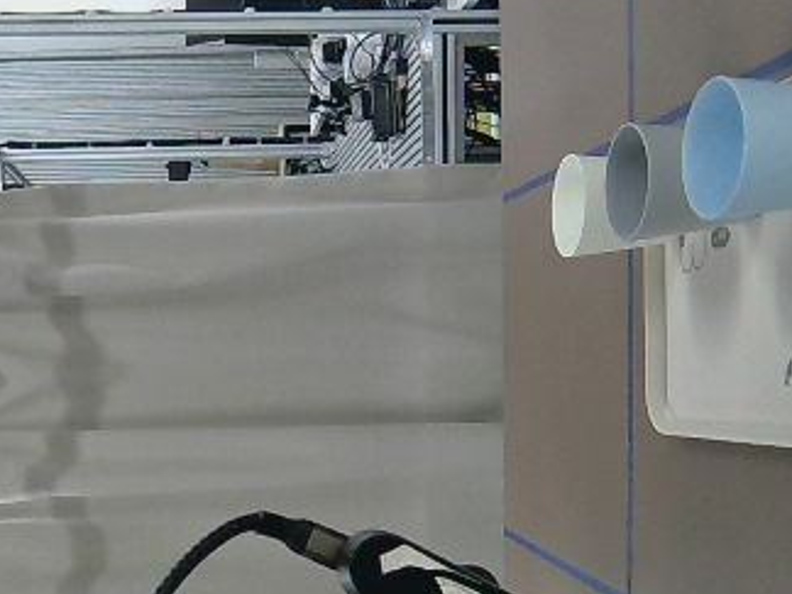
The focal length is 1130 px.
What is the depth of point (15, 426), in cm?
195.0
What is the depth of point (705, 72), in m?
0.81
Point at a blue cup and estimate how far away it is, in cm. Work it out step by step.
Location: (768, 147)
Opposite edges: (778, 84), (778, 209)
Span in the image = 209 − 84 = 125 px
Actual span ≈ 6.4 cm
Depth = focal length × actual span ÷ span in the image = 1130 × 6.4 ÷ 125 = 57.9 cm
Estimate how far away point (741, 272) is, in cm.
75.8
